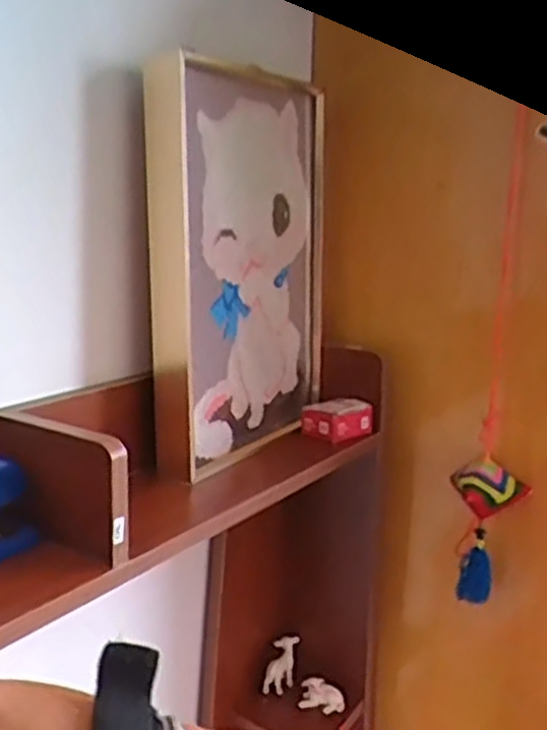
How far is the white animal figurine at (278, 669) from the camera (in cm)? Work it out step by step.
Edge pixels: (286, 634), (276, 695)
True size ≈ 6.4 cm
Size in pixels = sqrt((286 - 276)^2 + (695 - 634)^2) = 62 px
Focal length ≈ 770 px
Depth = focal length * true size / size in pixels = 770 * 6.4 / 62 = 79.5 cm
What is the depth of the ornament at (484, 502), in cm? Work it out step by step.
Edge pixels: (506, 469), (457, 598)
True size ≈ 12.5 cm
Size in pixels = sqrt((506 - 457)^2 + (598 - 469)^2) = 138 px
Depth = focal length * true size / size in pixels = 770 * 12.5 / 138 = 69.7 cm
